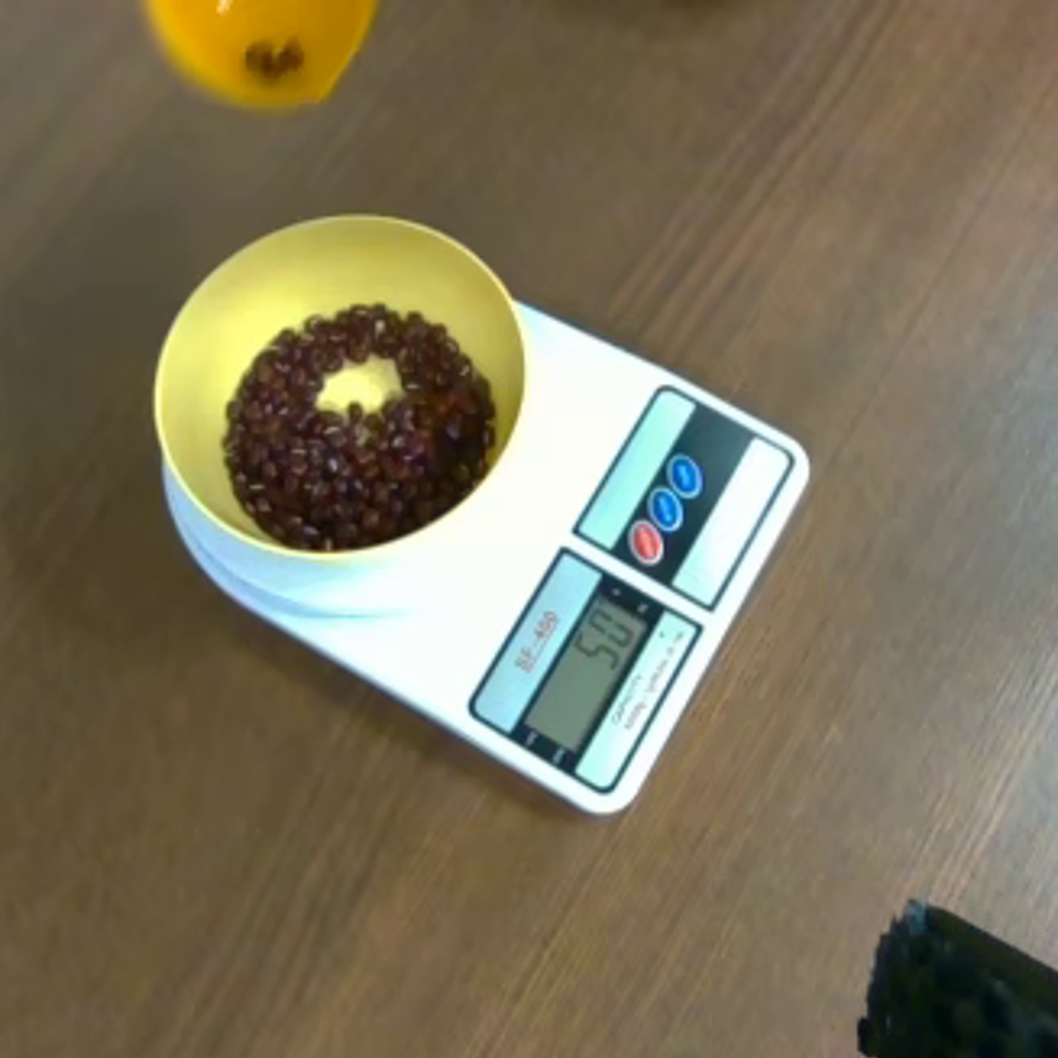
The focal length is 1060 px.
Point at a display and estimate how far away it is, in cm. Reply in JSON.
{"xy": [564, 713], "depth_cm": 35.3}
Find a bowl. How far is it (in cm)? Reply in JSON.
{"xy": [325, 263], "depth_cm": 36.1}
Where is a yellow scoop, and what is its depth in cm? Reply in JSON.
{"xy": [253, 69], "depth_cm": 30.3}
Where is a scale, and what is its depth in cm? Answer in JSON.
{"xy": [548, 651], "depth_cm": 35.9}
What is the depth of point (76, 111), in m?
0.489
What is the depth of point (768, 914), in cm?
34.3
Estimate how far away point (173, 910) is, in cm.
36.6
